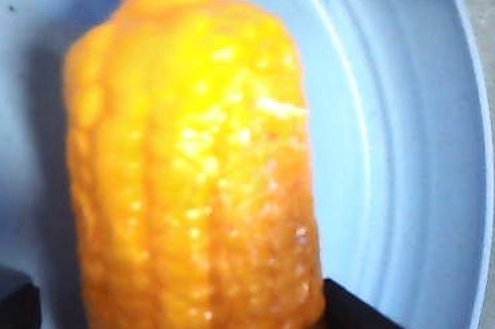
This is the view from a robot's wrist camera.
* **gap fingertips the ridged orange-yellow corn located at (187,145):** 4.0cm.
